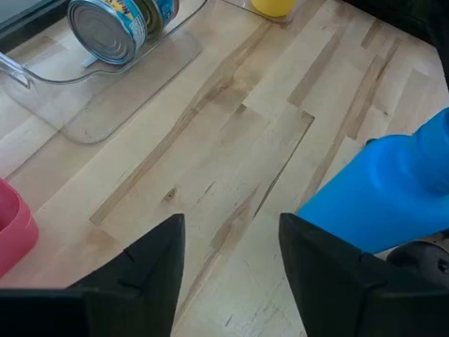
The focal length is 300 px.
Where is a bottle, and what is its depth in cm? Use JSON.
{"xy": [392, 200], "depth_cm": 18.7}
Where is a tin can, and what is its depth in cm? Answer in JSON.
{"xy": [157, 20], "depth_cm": 35.8}
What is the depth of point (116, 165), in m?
0.321
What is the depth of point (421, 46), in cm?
49.8
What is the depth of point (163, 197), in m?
0.311
